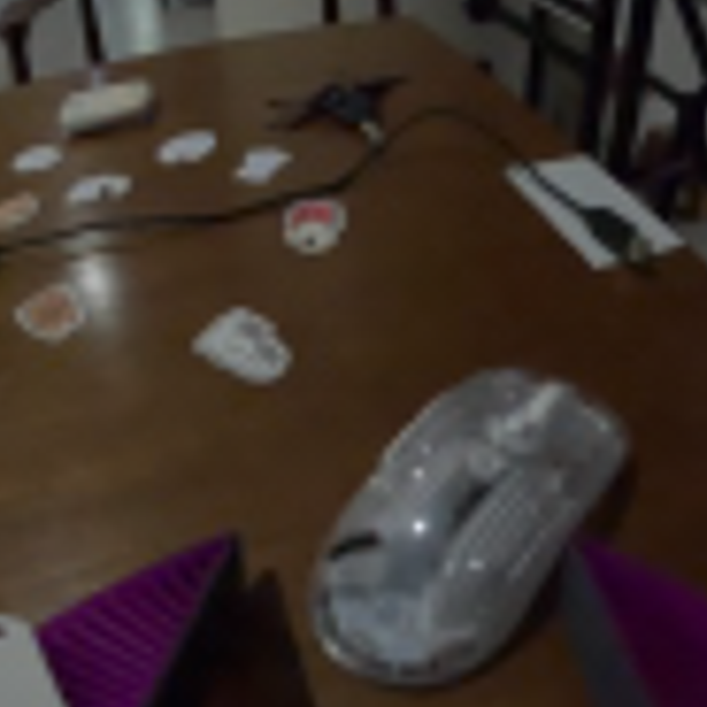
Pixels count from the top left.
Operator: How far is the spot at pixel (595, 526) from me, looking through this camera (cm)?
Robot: about 21.4 centimetres
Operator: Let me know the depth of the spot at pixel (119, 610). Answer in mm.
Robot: about 120 millimetres
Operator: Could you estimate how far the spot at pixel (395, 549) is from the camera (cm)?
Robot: about 18.7 centimetres
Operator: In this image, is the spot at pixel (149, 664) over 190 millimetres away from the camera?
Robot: no
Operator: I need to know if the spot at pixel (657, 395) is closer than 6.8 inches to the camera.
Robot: no
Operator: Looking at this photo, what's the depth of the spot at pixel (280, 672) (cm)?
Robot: about 18.4 centimetres
